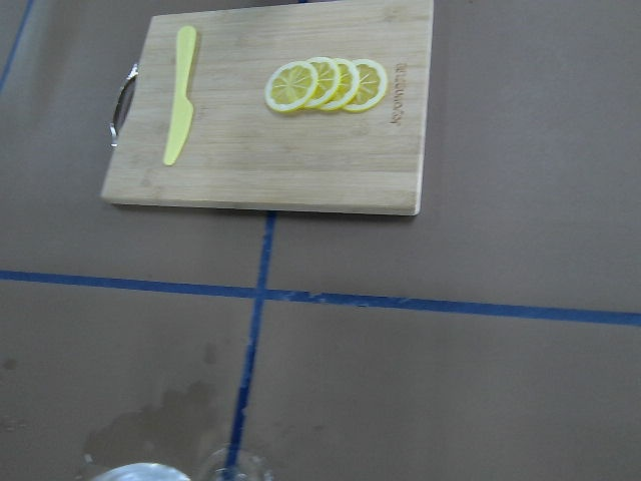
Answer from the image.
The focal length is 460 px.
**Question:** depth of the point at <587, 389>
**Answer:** Roughly 0.357 metres

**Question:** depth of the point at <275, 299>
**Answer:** Roughly 0.432 metres

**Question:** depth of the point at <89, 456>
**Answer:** Roughly 0.422 metres

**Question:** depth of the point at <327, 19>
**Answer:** Roughly 0.500 metres

